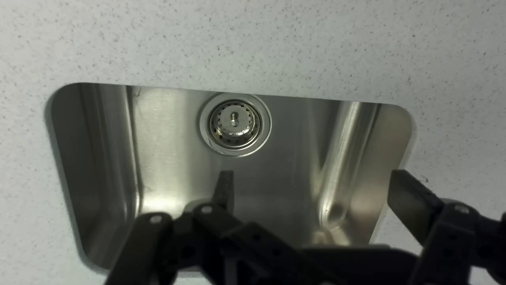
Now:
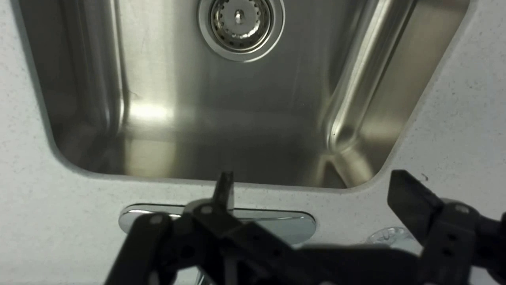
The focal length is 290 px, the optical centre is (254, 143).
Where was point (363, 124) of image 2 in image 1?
[352, 200]
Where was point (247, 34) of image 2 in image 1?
[242, 132]
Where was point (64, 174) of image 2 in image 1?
[89, 274]
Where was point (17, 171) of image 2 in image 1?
[52, 274]
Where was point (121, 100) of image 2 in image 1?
[136, 193]
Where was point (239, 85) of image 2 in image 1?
[237, 173]
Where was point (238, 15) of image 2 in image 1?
[233, 119]
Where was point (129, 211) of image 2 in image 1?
out of view
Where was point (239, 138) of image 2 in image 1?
[240, 217]
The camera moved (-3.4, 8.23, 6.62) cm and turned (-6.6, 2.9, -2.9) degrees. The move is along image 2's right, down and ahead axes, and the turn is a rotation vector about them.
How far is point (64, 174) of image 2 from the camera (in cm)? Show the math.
Match in image 1: (89, 274)
Lens distortion: small
Corrected for the turn = (89, 274) rotated by (6.6, -2.9, 2.9) degrees = (71, 230)
Parallax in y = 230 - 174 = 56 px
Pixels from centre = 230 - 143 = 87 px
Depth = (focal length * move down - pixels from centre * move ahead) / parallax = (290 * 8.23 - 87 * 6.62) / 56 = (2386.7 - 575.94) / 56 = 1810.76 / 56 = 32.3 cm
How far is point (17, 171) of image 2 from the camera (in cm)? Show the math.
Match in image 1: (52, 274)
Lens distortion: small
Corrected for the turn = (52, 274) rotated by (6.6, -2.9, 2.9) degrees = (33, 229)
Parallax in y = 229 - 171 = 58 px
Pixels from centre = 229 - 143 = 86 px
Depth = (focal length * move down - pixels from centre * move ahead) / parallax = (290 * 8.23 - 86 * 6.62) / 58 = (2386.7 - 569.32) / 58 = 1817.38 / 58 = 31.3 cm
